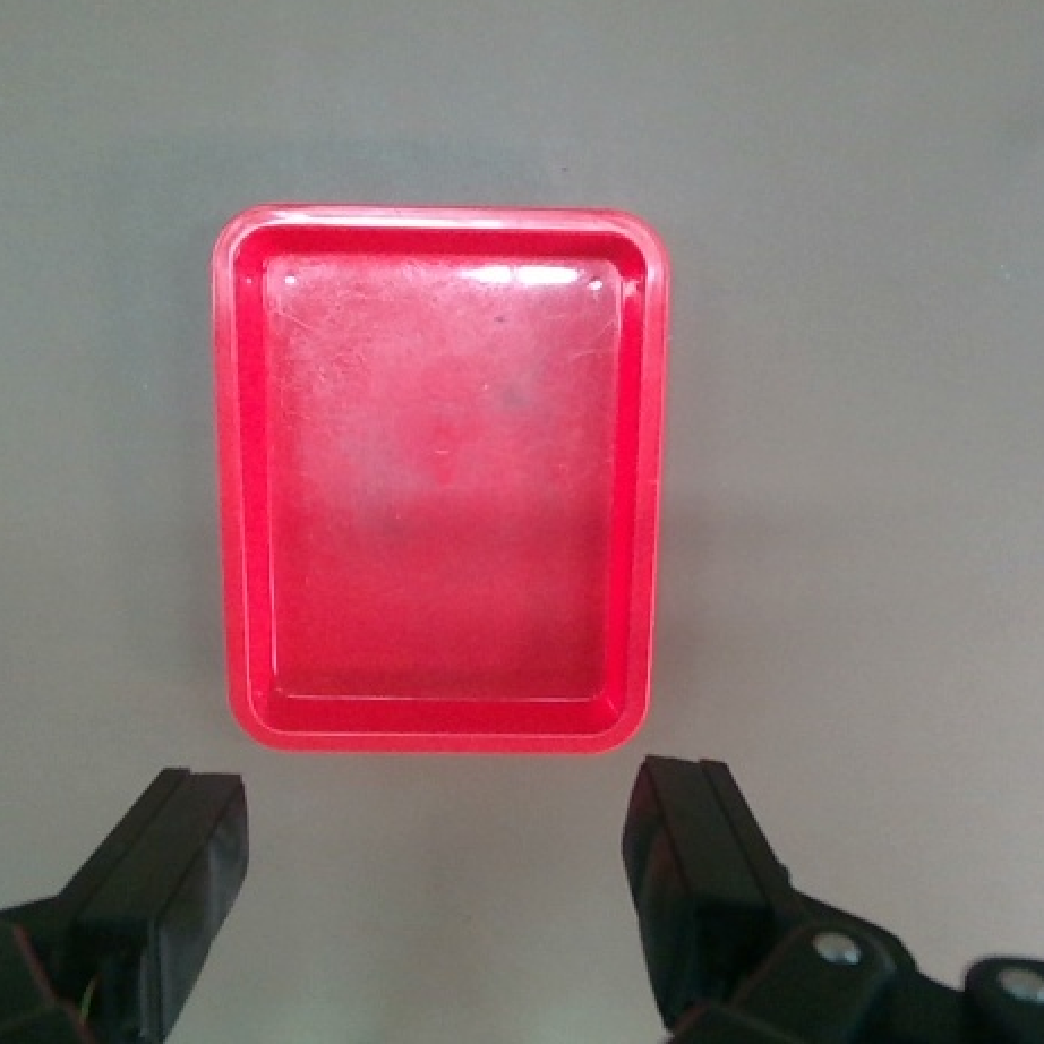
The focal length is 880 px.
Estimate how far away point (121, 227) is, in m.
0.53
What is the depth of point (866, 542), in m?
0.56
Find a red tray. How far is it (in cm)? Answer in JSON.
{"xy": [440, 377], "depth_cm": 54.3}
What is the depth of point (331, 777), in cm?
59.2
